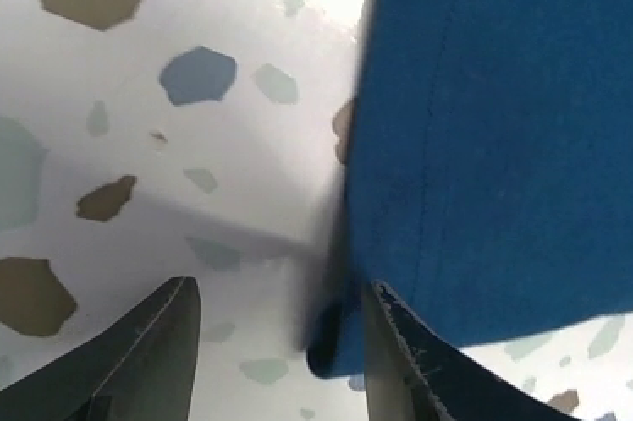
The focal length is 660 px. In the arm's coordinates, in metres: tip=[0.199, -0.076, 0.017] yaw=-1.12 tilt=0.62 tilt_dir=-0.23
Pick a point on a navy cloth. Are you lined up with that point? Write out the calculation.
Navy cloth: pixel (598, 129)
Going straight down, the gripper lands at: (259, 270)
Gap right in the picture: about 0.102 m
Gap up in the picture: about 0.024 m
Picture right, in the arm's axes = (cos(yaw), sin(yaw)) = (cos(-1.12), sin(-1.12)) = (0.436, -0.900)
Picture up, in the arm's axes = (-sin(yaw), cos(yaw)) = (0.900, 0.436)
Move = gap right * picture right + gap up * picture up = 0.102 * (0.436, -0.900) + 0.024 * (0.900, 0.436) = (0.066, -0.081) m
New position = tip + move = (0.199, -0.076) + (0.066, -0.081) = (0.265, -0.157) m
Distance to move = sqrt(0.066^2 + (-0.081)^2) = 0.104 m
Lined up (within 0.02 m)? 0.104 >= 0.02, so no
